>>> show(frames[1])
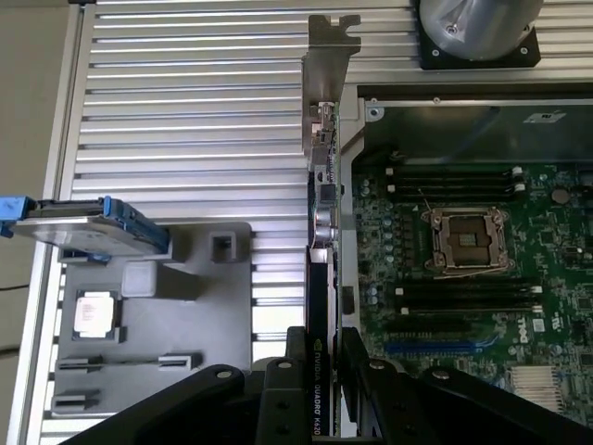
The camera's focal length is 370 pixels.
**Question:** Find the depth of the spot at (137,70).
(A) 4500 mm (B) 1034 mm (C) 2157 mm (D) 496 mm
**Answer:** D

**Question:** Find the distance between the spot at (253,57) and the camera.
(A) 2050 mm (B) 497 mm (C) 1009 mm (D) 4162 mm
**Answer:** B

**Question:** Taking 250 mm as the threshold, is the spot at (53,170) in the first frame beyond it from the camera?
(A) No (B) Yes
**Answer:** B

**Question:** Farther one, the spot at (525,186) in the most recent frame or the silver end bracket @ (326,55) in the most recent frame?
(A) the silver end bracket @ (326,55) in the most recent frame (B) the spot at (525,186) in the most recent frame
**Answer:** B

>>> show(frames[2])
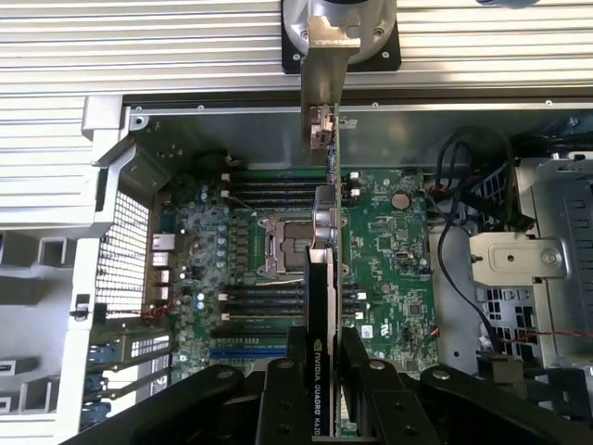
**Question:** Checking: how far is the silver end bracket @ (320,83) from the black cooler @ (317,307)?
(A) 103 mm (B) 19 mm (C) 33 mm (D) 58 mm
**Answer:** A

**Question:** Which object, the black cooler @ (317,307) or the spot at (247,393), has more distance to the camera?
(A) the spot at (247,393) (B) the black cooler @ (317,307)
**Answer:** B

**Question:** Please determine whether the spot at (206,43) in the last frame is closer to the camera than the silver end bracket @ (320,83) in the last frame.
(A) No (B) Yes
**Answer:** A

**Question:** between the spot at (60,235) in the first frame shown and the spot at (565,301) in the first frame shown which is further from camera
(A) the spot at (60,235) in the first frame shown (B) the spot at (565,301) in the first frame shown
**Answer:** B

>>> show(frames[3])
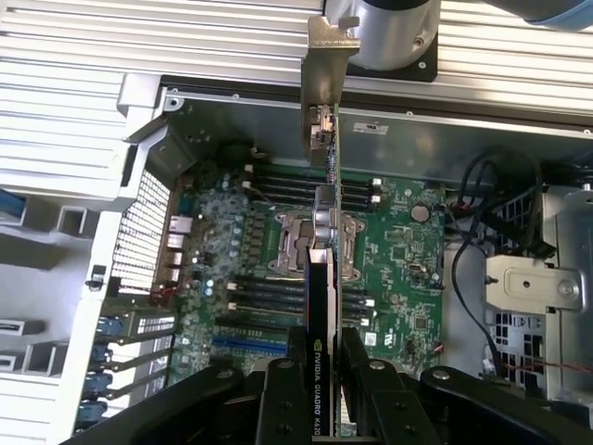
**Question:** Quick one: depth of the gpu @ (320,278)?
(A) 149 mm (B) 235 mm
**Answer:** A

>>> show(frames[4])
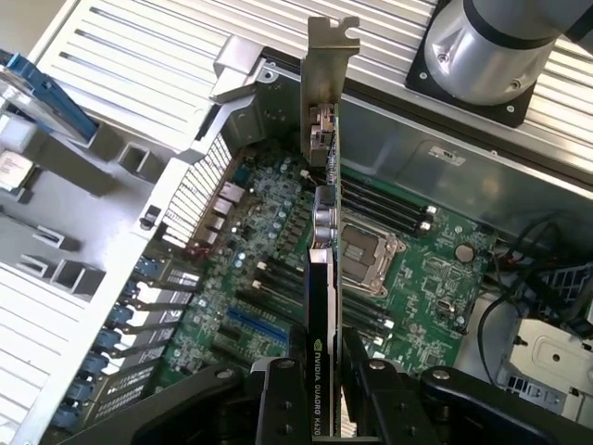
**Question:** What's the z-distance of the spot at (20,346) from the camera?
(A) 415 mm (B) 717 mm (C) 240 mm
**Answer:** A

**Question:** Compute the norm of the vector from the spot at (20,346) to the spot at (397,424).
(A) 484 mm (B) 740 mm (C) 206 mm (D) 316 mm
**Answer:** A

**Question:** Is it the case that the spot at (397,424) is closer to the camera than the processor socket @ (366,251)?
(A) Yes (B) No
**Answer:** A

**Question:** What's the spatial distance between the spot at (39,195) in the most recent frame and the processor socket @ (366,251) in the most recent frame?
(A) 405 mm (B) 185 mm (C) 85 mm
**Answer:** A

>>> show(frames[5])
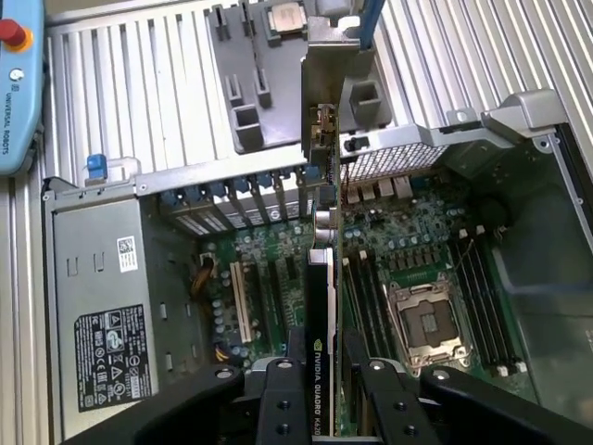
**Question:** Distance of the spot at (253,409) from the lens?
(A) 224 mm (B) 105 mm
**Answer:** B

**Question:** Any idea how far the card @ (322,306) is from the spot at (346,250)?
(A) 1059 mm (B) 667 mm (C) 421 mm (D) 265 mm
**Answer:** D

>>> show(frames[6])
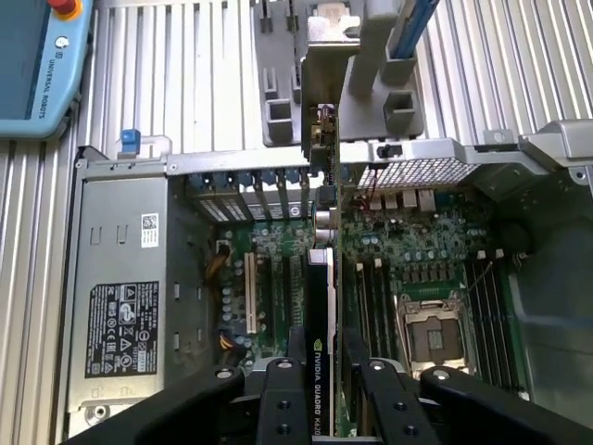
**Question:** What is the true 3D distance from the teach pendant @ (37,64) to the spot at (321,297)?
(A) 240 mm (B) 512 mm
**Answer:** B

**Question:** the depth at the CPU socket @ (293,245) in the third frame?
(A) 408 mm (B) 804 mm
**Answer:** A

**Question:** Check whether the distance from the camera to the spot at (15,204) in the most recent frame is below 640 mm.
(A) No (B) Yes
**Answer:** B

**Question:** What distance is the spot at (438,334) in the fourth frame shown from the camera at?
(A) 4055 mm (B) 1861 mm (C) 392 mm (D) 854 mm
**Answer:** C

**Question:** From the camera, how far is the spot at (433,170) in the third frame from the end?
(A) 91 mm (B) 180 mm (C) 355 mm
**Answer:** C

